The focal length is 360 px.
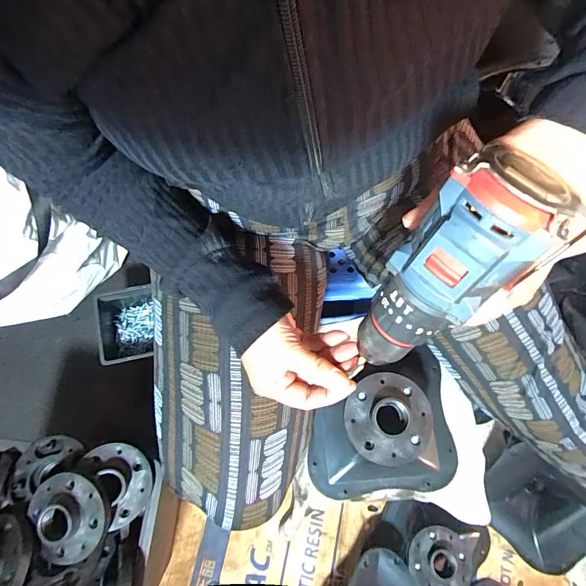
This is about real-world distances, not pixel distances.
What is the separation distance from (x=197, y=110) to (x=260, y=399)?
0.276 m

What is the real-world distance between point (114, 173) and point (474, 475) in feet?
1.749

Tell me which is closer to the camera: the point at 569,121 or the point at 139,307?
the point at 569,121

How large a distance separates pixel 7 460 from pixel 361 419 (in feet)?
1.461

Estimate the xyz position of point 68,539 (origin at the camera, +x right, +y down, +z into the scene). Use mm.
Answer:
(-256, 282, 417)

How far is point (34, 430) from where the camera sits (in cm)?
70.2

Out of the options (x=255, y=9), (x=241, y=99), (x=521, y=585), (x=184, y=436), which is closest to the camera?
(x=255, y=9)

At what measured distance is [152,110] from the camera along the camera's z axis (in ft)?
0.636

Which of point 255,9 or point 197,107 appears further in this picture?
point 197,107

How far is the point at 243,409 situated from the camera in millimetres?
369

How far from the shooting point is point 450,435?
46.8cm

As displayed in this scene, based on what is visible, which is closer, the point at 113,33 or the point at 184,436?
the point at 113,33

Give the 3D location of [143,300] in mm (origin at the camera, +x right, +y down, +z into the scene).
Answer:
(-298, 14, 727)

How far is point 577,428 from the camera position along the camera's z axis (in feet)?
1.325

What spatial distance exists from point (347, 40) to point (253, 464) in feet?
1.183

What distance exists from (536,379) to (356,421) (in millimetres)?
198

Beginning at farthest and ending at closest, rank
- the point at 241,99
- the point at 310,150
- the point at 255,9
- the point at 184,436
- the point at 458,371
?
1. the point at 458,371
2. the point at 184,436
3. the point at 310,150
4. the point at 241,99
5. the point at 255,9

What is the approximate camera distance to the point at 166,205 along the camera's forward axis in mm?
335

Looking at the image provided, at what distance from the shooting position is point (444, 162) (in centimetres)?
40.8

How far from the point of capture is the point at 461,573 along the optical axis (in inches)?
22.64

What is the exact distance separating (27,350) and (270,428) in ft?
2.027

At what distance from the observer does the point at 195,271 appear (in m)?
0.310

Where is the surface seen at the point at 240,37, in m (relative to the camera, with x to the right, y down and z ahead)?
(-0.023, -0.110, 0.157)
